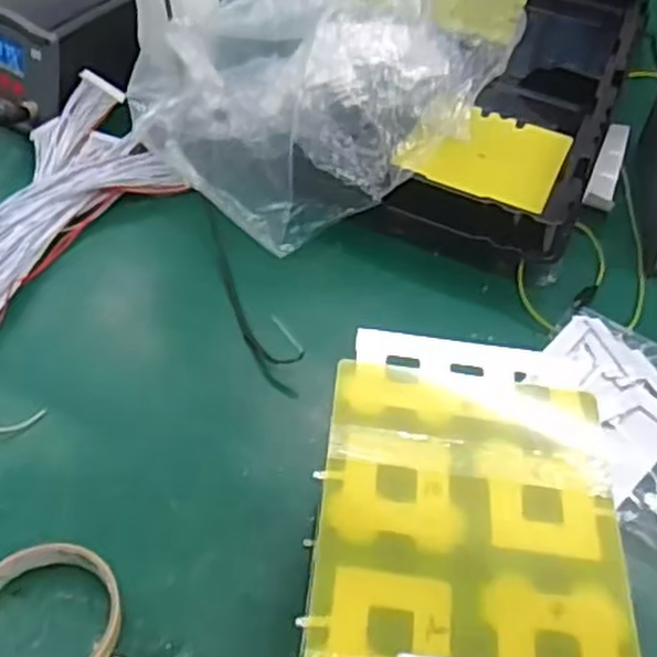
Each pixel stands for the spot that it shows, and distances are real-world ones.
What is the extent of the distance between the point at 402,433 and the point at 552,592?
97 millimetres

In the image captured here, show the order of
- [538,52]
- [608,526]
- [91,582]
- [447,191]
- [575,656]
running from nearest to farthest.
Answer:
1. [575,656]
2. [608,526]
3. [91,582]
4. [447,191]
5. [538,52]

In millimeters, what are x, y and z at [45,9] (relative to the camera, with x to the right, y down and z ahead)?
(-255, -289, 706)

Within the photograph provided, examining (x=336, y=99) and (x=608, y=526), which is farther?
(x=336, y=99)

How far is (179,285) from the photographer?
710 millimetres

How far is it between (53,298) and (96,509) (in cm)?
21.5

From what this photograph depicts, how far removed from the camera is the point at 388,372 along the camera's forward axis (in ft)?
1.42

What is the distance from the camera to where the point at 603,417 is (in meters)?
0.59

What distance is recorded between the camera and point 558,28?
88.7 centimetres

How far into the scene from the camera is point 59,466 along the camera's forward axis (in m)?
0.55

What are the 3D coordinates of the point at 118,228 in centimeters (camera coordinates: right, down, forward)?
(-18.3, -8.9, 70.1)

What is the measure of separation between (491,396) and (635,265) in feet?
1.09

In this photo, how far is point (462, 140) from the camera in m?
0.71

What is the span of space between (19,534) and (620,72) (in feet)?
2.11

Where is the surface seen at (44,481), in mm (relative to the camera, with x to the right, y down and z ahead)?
(-184, 98, 536)

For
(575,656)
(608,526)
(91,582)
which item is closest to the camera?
(575,656)

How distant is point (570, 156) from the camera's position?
68.6 cm

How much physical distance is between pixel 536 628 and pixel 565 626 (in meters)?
0.01

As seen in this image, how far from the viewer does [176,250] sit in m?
0.71

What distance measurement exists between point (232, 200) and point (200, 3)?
17.3 centimetres

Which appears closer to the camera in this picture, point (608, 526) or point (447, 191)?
point (608, 526)

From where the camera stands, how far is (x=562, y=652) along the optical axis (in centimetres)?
35.0

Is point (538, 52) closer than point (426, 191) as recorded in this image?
No
